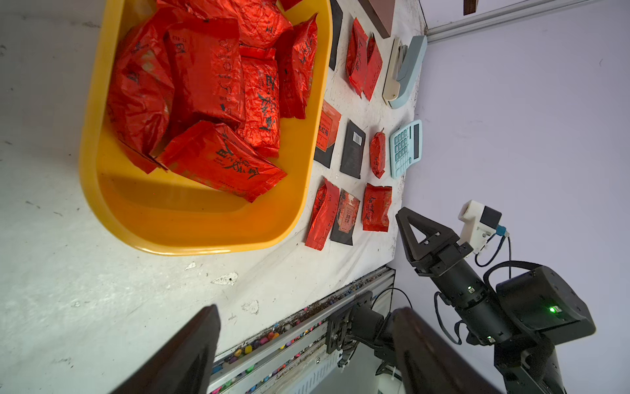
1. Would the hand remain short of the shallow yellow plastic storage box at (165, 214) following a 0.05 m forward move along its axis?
Yes.
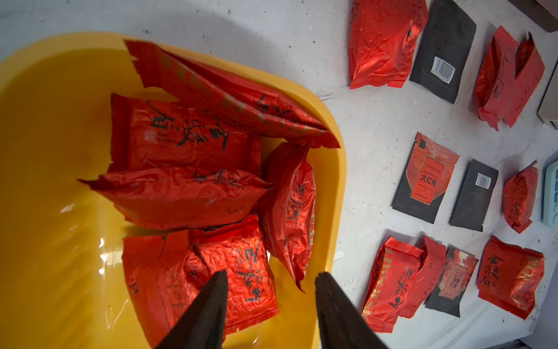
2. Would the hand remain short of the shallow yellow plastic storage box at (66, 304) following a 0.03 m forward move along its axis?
No.
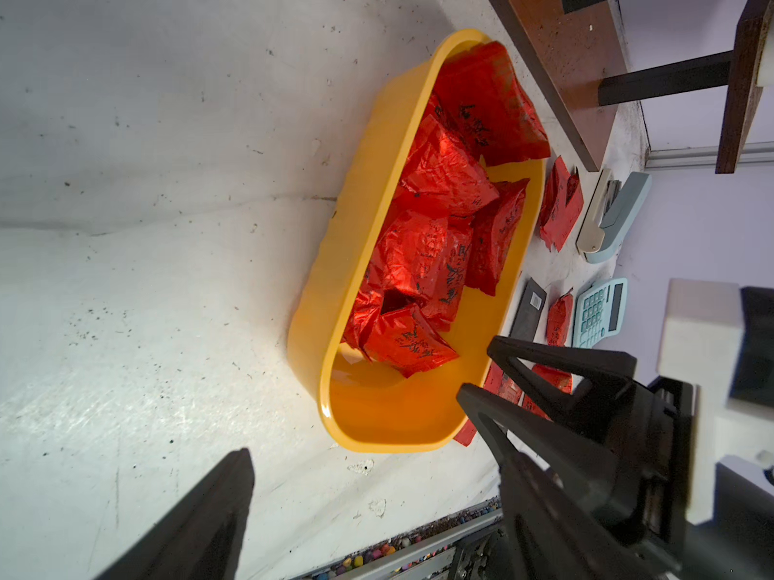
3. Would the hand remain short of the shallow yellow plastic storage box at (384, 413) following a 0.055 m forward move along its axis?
Yes.
